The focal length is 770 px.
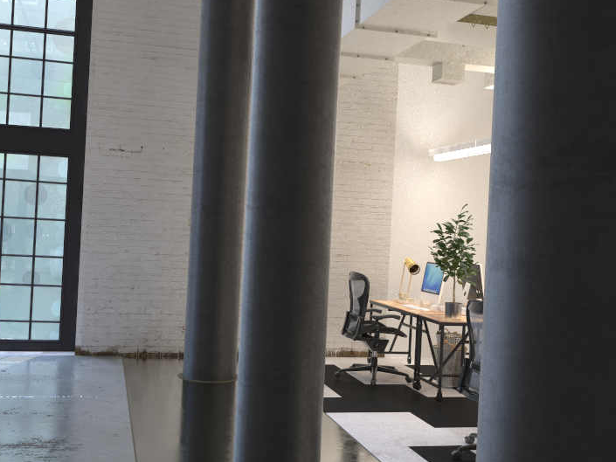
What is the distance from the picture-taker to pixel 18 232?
8.64m

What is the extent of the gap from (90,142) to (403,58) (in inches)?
143

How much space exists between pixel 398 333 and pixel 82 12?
16.4 feet

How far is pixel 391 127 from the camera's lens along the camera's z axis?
9403 mm

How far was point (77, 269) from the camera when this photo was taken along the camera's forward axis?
8.74 metres

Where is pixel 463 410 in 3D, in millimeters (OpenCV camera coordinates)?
(1349, 1561, 6762)

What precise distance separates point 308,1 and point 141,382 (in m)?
4.23

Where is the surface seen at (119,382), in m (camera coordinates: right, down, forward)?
(-1.75, 1.41, 7.18)

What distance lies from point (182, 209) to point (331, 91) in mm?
4523

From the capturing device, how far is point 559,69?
1553 millimetres

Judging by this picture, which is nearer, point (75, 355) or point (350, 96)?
point (75, 355)

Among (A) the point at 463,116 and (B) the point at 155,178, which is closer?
(B) the point at 155,178

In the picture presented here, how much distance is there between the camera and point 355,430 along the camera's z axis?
5.88 m

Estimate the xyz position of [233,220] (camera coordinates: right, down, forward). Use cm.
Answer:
(-72, -10, 753)

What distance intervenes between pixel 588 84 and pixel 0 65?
324 inches

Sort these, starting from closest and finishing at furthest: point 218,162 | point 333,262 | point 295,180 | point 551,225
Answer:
point 551,225, point 295,180, point 218,162, point 333,262

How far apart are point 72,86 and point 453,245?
15.2ft

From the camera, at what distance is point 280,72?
4.47m

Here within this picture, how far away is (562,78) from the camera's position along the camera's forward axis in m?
1.55

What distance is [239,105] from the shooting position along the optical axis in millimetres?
7528

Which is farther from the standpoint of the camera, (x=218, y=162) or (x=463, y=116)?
(x=463, y=116)

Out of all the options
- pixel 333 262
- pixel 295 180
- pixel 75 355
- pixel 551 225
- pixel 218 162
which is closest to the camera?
pixel 551 225

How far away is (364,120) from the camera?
367 inches
